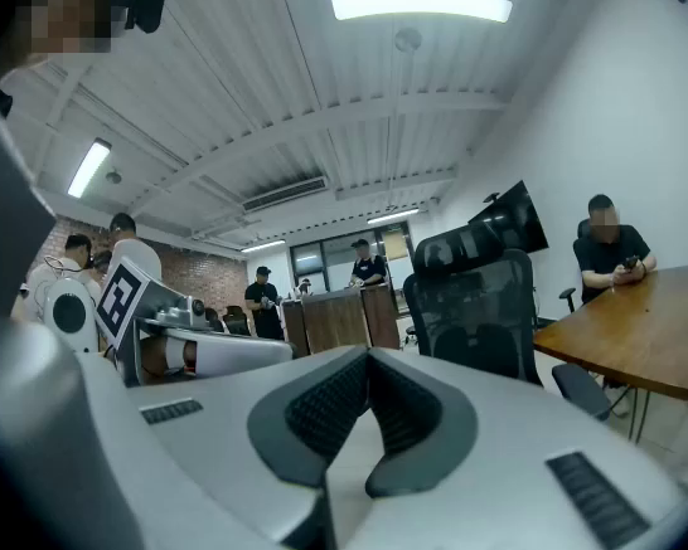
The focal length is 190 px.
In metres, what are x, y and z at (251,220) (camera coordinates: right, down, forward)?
(-1.721, -0.962, 3.288)

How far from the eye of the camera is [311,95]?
131.2cm

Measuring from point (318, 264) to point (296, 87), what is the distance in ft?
11.894

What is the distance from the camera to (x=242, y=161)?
6.810 ft

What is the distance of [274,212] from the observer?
3125mm

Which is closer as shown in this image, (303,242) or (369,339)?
(369,339)

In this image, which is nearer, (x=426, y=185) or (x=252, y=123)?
(x=252, y=123)

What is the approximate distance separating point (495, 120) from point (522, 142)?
555mm

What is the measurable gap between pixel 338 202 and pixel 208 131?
2331 millimetres

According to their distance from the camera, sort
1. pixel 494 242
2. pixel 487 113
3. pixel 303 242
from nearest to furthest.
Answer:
pixel 494 242 → pixel 487 113 → pixel 303 242

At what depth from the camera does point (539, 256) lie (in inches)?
59.18

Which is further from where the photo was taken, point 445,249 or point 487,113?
point 487,113

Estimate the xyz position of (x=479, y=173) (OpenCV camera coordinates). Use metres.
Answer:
(2.039, -1.536, 2.207)

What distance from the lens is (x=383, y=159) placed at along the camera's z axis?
8.173ft

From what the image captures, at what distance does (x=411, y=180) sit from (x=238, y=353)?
365.8cm

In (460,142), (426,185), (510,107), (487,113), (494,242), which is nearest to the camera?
(494,242)

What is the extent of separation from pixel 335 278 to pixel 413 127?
137.29 inches

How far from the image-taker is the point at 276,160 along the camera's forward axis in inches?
86.50

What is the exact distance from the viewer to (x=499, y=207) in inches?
64.13

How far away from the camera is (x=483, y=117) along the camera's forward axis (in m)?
1.579

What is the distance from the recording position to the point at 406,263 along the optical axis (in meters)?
4.223

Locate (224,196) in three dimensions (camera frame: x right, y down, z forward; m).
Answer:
(-1.900, -1.176, 2.637)

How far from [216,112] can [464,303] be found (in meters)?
2.426
